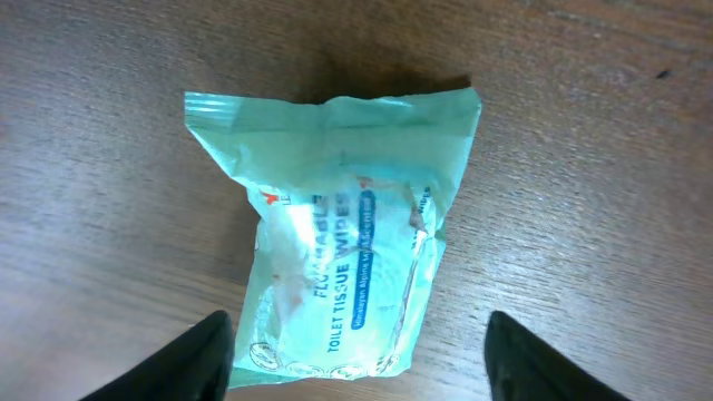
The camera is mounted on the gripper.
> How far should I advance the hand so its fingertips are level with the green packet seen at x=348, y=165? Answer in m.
Roughly 0.016 m.
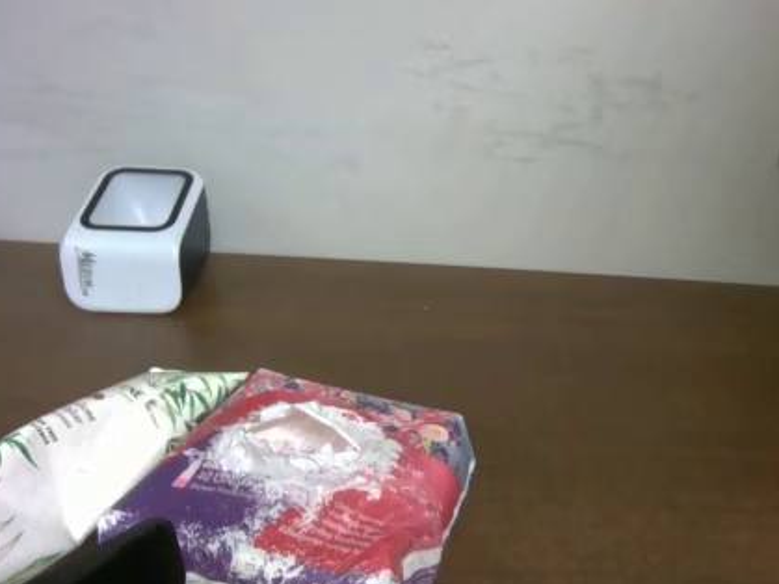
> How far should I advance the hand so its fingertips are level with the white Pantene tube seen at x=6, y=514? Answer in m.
Roughly 0.127 m.
